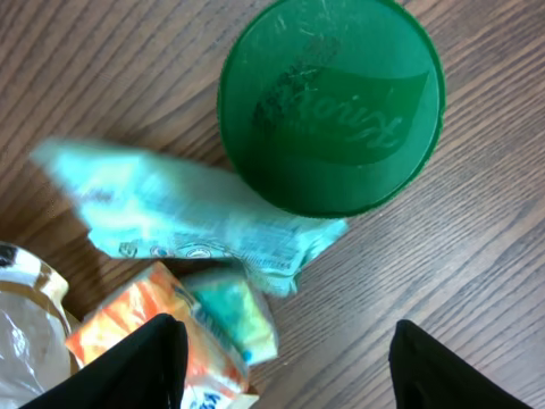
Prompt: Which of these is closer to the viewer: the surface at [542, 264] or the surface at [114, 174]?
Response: The surface at [114, 174]

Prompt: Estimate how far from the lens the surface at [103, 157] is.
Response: 189 millimeters

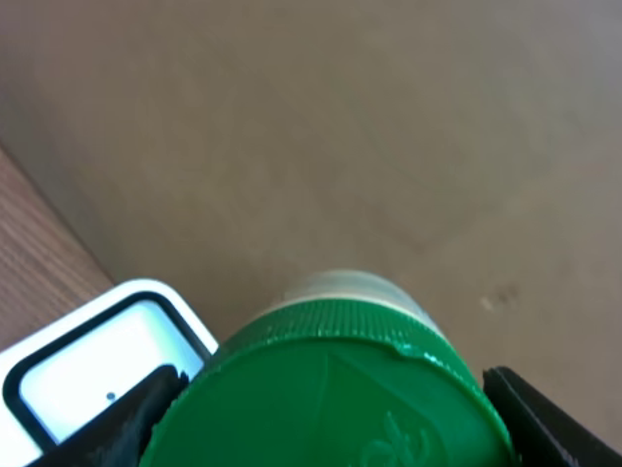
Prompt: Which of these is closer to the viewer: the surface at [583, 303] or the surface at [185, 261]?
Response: The surface at [583, 303]

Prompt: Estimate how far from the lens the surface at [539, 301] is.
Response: 212 millimeters

